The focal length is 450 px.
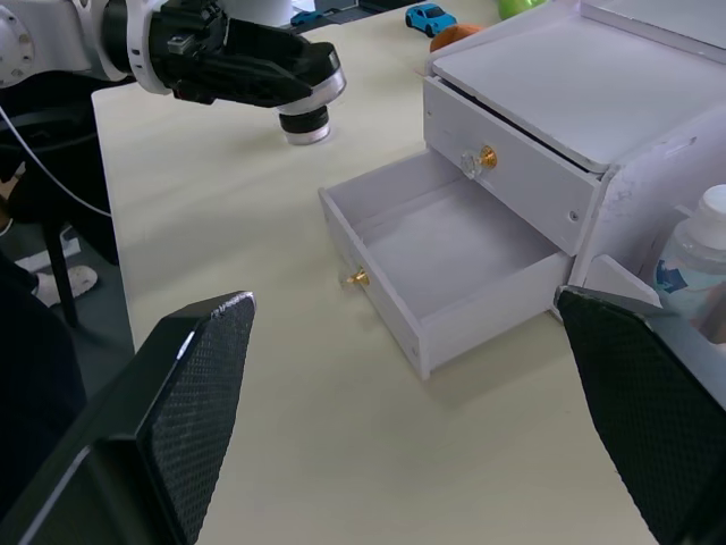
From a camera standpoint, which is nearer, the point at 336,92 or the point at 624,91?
the point at 624,91

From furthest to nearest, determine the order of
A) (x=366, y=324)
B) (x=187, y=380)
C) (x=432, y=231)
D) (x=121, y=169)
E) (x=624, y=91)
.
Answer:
(x=121, y=169)
(x=432, y=231)
(x=366, y=324)
(x=624, y=91)
(x=187, y=380)

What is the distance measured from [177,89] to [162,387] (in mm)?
296

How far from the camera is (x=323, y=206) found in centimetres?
33.1

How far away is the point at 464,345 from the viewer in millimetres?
272

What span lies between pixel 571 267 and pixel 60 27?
363 millimetres

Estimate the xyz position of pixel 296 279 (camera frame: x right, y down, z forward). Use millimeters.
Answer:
(-50, 9, 334)

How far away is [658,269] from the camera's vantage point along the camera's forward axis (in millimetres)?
223

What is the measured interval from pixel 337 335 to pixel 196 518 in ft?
0.747

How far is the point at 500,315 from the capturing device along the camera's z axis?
26.7 cm

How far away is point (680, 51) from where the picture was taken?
26.8cm

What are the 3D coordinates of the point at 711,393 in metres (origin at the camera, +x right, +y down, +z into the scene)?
(0.047, 0.017, 0.059)

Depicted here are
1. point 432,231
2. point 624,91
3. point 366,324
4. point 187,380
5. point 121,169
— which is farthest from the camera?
point 121,169

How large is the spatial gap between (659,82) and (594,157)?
8.6cm

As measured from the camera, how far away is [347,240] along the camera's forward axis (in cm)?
30.1

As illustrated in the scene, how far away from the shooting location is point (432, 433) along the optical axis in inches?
9.62

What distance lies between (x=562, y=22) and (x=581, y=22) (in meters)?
0.013

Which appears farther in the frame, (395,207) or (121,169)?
(121,169)

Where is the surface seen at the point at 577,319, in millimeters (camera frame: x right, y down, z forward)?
(46, 11, 94)

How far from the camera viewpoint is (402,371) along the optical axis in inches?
10.74

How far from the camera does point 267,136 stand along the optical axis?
19.36 inches

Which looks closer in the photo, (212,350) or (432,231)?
(212,350)

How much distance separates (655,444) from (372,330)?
0.231 metres
